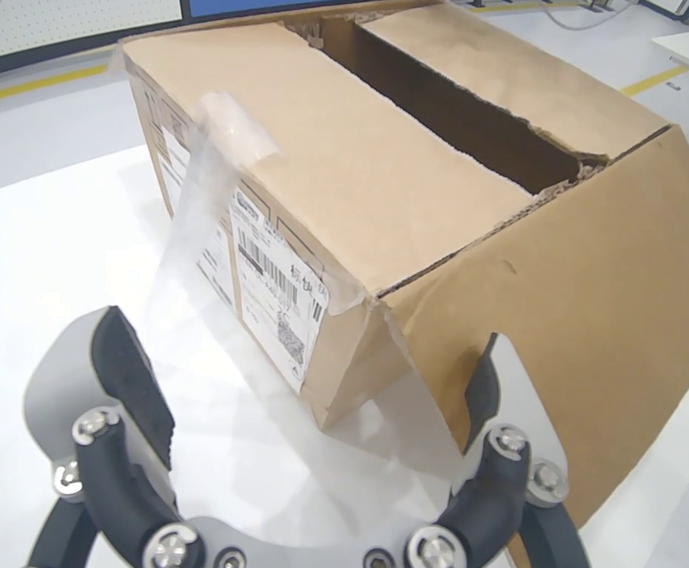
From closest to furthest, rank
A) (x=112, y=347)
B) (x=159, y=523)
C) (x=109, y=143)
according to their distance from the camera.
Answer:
1. (x=159, y=523)
2. (x=112, y=347)
3. (x=109, y=143)

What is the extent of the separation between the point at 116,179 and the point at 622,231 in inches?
17.09

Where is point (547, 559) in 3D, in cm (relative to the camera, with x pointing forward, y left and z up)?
(7.0, -4.2, -5.7)

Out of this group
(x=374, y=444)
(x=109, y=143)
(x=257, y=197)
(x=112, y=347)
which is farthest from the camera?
(x=109, y=143)

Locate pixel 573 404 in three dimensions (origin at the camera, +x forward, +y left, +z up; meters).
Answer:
(0.141, -0.089, -0.047)

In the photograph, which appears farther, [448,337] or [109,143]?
[109,143]

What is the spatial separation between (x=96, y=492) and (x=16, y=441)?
233 mm

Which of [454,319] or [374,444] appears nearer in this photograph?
[454,319]

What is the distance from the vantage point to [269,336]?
229mm

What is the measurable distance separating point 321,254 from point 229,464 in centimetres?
17.1

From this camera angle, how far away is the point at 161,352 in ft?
0.851

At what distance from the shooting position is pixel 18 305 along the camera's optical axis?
258 mm

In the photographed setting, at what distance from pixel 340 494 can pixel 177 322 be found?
183 millimetres

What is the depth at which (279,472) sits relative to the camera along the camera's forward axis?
223 mm

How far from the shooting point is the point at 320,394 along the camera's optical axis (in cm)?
20.9

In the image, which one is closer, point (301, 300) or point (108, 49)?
point (301, 300)

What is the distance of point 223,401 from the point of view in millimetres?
246

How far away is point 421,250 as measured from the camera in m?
0.139

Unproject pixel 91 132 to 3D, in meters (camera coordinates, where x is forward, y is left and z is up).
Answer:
(1.500, 1.138, 0.697)

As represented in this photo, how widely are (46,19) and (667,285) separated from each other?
2514 mm

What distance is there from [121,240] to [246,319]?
169mm

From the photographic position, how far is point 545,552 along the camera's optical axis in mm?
71

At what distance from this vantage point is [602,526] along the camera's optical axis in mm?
239
